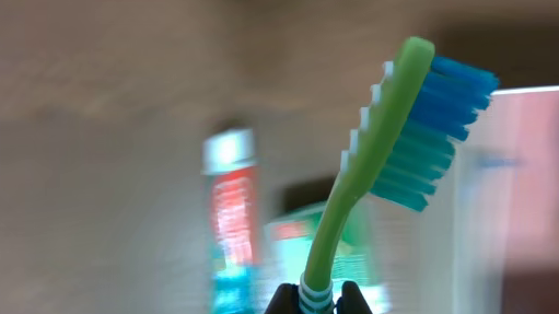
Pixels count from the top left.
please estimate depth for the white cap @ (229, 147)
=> 23.2 centimetres.
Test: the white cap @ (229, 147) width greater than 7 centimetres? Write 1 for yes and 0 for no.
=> 0
